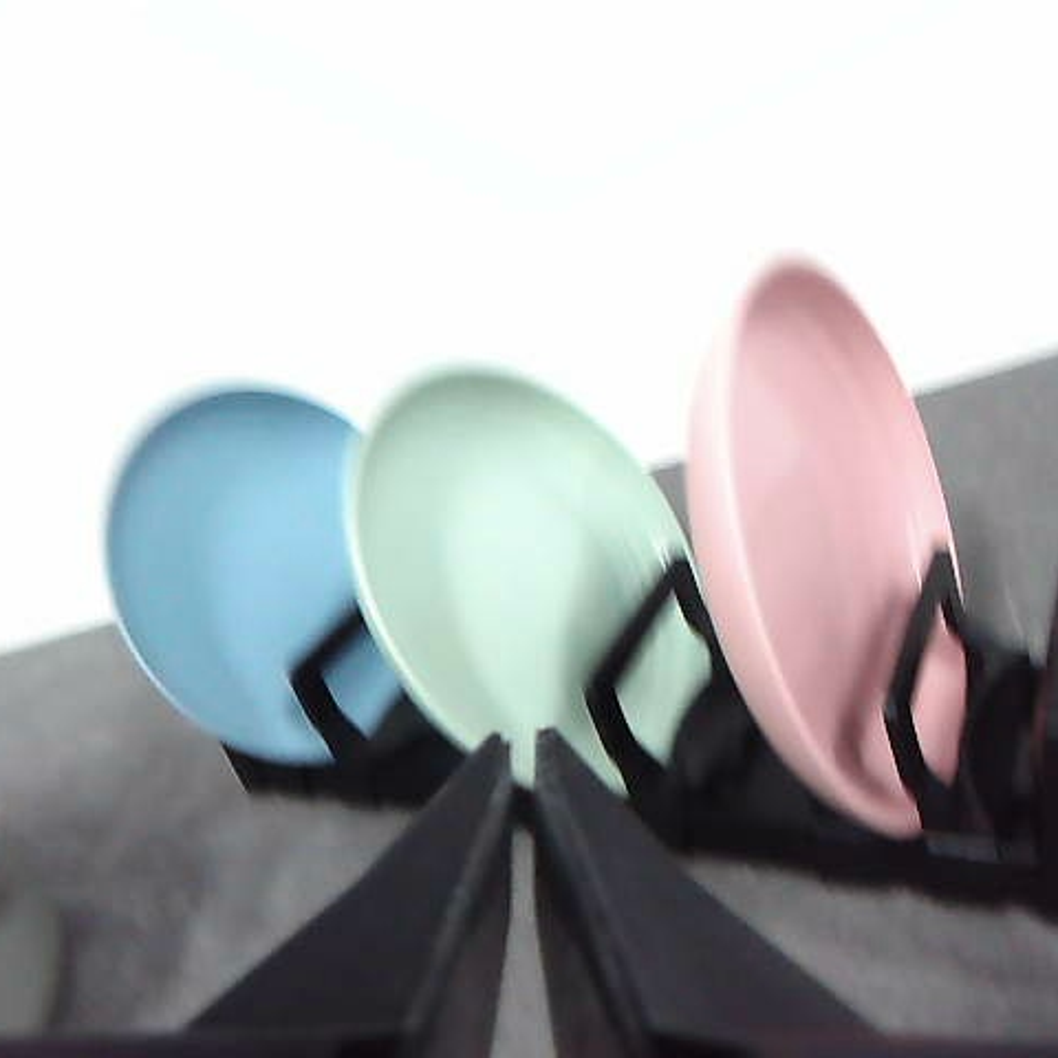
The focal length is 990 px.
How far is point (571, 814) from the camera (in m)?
0.092
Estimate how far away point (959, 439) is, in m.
0.641
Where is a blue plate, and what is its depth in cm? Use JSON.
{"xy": [228, 545], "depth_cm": 52.3}
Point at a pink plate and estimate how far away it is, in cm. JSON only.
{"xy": [816, 501], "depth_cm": 40.7}
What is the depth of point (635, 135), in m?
0.674
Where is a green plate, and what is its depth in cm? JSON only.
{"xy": [512, 534], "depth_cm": 46.9}
